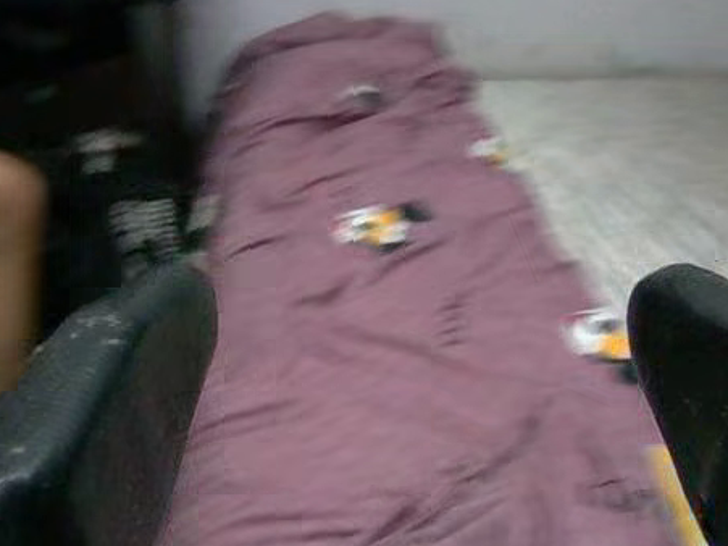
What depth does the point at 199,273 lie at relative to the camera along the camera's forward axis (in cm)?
9.8

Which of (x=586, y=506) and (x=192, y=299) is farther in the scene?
(x=586, y=506)

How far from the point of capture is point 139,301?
7.9cm

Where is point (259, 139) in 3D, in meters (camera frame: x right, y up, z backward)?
(-0.166, 0.209, -1.041)

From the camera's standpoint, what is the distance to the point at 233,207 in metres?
0.871

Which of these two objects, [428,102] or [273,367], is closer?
[273,367]

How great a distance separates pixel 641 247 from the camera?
0.768 metres

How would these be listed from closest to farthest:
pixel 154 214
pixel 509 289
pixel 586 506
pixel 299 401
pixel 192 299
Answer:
1. pixel 192 299
2. pixel 586 506
3. pixel 299 401
4. pixel 509 289
5. pixel 154 214

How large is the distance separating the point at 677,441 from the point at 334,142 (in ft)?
3.321

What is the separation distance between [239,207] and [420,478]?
1.702 ft

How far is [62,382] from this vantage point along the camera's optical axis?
0.212 feet

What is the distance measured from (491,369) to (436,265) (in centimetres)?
20.3

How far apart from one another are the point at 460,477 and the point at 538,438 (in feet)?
0.299

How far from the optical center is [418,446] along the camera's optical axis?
48.3cm

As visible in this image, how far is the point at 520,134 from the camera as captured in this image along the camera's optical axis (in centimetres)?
107.5

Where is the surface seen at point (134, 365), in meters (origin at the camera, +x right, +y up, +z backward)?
(-0.024, -0.010, -0.071)

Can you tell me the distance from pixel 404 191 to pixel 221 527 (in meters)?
0.569

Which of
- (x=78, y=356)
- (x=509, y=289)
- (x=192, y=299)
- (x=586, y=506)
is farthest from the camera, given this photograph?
(x=509, y=289)

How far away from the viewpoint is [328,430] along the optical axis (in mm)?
521

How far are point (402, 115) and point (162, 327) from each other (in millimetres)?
1121

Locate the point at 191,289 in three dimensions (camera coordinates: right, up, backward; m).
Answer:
(-0.024, -0.002, -0.091)

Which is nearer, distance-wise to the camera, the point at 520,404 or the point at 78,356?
the point at 78,356

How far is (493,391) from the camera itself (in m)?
0.551
